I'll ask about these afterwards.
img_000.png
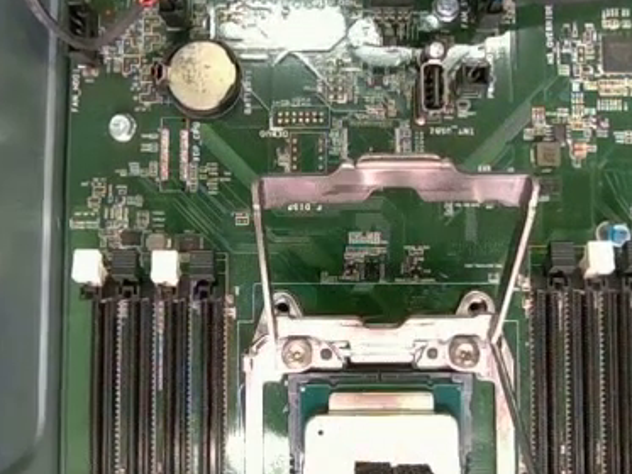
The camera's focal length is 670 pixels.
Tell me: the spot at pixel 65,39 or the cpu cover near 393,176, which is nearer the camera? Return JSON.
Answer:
{"value": "cpu cover near 393,176"}
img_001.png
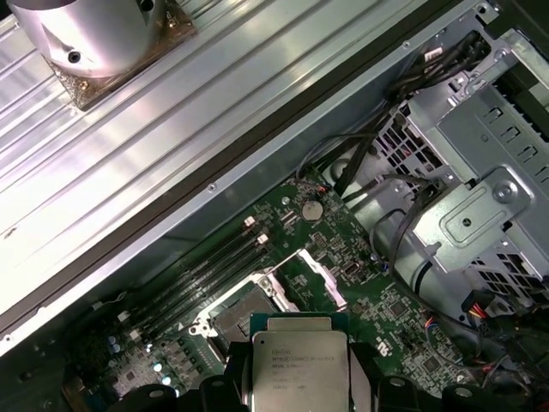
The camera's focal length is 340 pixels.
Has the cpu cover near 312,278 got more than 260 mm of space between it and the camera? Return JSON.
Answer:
{"value": true}
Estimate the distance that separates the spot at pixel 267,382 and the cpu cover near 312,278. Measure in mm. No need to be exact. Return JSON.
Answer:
{"value_mm": 184}
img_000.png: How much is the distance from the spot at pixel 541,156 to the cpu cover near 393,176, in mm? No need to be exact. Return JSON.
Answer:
{"value_mm": 73}
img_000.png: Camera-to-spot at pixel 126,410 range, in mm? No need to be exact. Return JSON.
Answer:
{"value_mm": 192}
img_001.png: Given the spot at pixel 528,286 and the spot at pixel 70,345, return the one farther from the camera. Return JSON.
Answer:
{"value": "spot at pixel 70,345"}
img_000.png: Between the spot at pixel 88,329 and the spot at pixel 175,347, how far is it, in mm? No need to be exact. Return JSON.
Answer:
{"value_mm": 25}
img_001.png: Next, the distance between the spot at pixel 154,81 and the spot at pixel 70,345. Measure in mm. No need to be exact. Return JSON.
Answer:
{"value_mm": 290}
